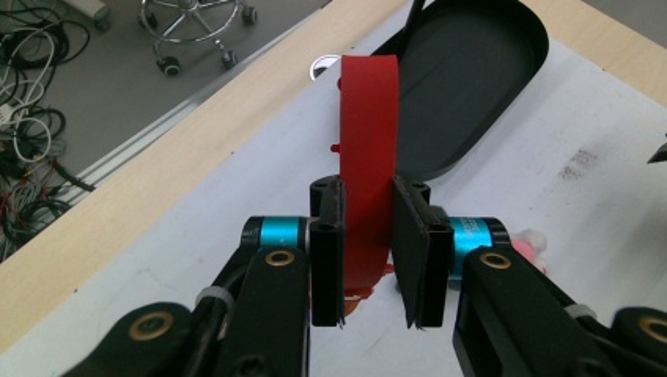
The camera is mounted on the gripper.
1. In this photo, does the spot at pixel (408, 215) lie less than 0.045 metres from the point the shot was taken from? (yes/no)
no
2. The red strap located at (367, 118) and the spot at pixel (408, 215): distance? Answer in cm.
approx. 2.9 centimetres
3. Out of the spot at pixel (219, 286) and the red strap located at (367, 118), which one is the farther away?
the red strap located at (367, 118)
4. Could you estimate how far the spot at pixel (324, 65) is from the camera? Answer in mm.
approx. 445 millimetres
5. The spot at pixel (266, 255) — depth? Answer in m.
approx. 0.072 metres
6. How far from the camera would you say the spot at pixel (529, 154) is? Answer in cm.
approx. 38.8 centimetres
